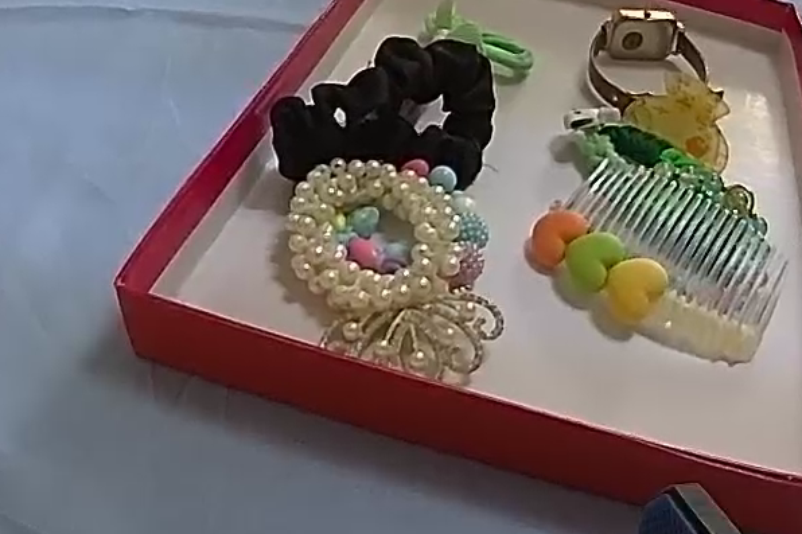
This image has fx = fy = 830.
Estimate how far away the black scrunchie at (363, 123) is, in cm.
28.6
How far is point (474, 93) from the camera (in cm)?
28.6
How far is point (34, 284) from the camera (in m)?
0.257
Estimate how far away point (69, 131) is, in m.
0.318
